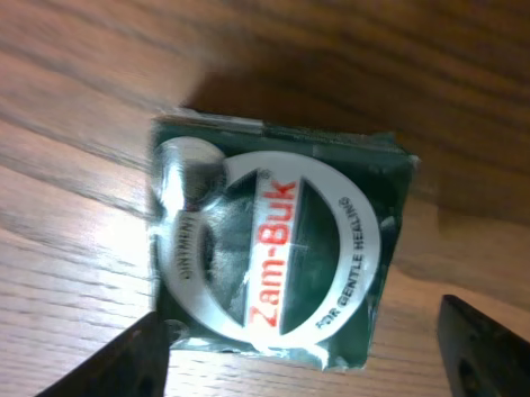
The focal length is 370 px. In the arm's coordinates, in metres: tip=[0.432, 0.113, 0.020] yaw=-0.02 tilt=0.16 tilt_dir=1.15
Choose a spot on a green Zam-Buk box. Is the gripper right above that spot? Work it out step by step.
Green Zam-Buk box: at (278, 264)
Where the gripper would land: (290, 334)
Offset right in the picture ≈ -0.003 m
Offset up in the picture ≈ 0.023 m
Picture right, in the arm's axes = (cos(yaw), sin(yaw)) = (cos(-0.02), sin(-0.02)) = (1.000, -0.020)
Picture up, in the arm's axes = (-sin(yaw), cos(yaw)) = (0.020, 1.000)
Move = offset right · picture right + offset up · picture up = -0.003 · (1.000, -0.020) + 0.023 · (0.020, 1.000) = (-0.003, 0.023) m
Goal = tip + move = (0.432, 0.113) + (-0.003, 0.023) = (0.429, 0.136) m
Distance to move = √((-0.003)² + 0.023²) = 0.023 m
Lined up (within 0.02 m)? 0.023 ≥ 0.02, so no
